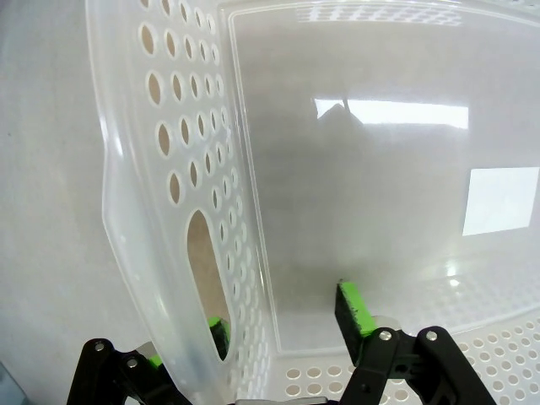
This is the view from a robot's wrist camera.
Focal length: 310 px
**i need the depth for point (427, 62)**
around 10.7 centimeters

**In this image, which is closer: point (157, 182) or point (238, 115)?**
point (157, 182)

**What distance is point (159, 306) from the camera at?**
around 6.9 centimeters

